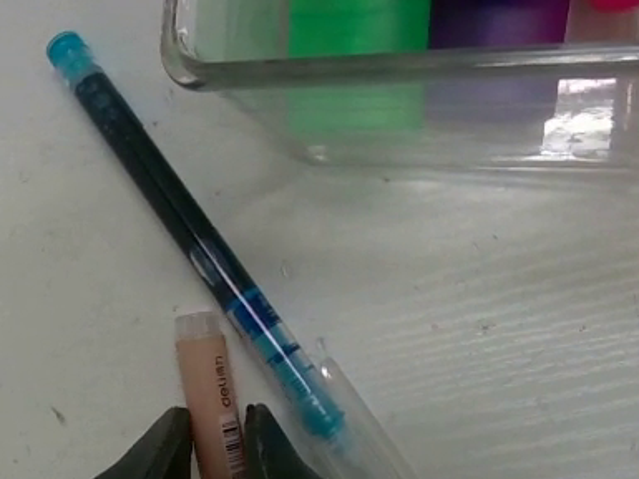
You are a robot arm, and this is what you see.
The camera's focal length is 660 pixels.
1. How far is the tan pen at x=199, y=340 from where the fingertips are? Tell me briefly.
Close to 19 millimetres.
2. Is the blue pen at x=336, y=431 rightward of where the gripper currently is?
yes
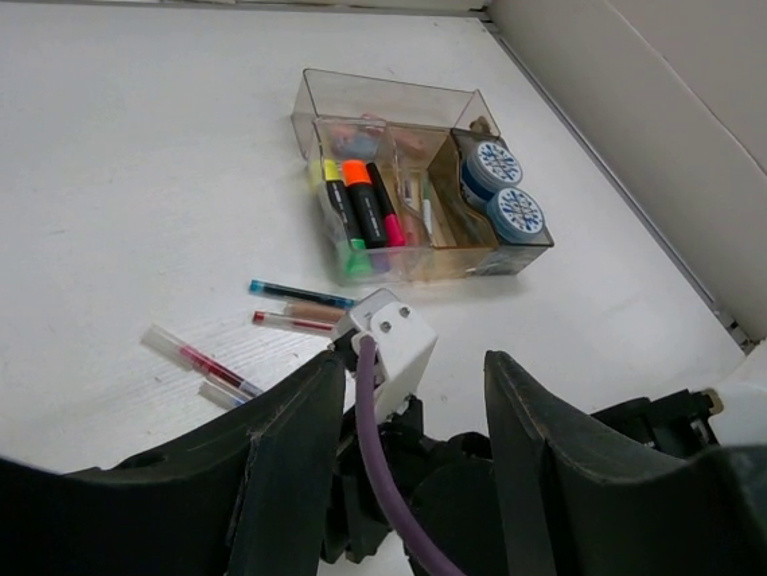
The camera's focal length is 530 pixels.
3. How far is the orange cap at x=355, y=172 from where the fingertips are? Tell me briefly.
Close to 422 millimetres.
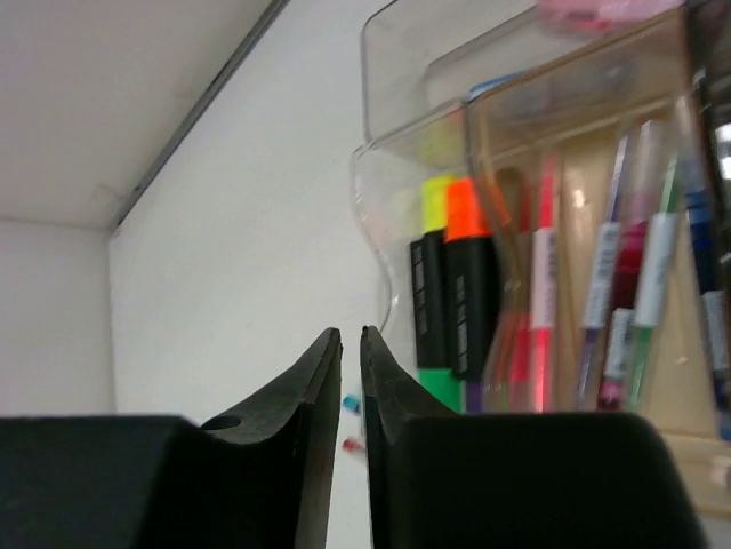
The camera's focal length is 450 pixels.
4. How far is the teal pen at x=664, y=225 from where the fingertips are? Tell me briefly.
Close to 143 millimetres.
